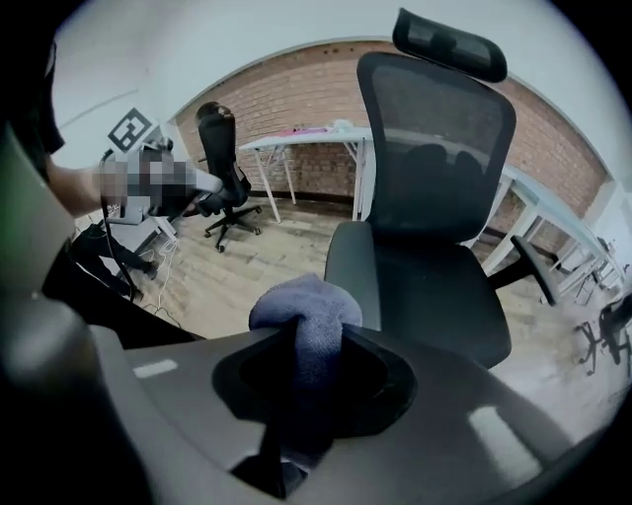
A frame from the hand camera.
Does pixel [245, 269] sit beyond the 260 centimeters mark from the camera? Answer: no
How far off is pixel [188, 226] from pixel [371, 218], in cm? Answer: From pixel [371, 218] to pixel [188, 226] it is 229.4 centimeters.
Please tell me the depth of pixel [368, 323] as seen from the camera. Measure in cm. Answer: Pixel [368, 323] sits 17.0 centimeters from the camera.
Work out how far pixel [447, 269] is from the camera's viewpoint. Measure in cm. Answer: The camera's distance to pixel [447, 269] comes out to 39.8 centimeters.
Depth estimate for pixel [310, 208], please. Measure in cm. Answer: Pixel [310, 208] sits 151.0 centimeters from the camera.
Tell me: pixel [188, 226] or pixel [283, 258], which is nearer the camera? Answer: Comparing how far pixel [188, 226] and pixel [283, 258] are from the camera, the nearer is pixel [283, 258].
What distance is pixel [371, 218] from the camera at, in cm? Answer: Pixel [371, 218] lies at roughly 44.0 centimeters from the camera.
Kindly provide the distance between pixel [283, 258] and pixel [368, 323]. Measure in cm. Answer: The straight-line distance between pixel [283, 258] and pixel [368, 323] is 98.7 centimeters.
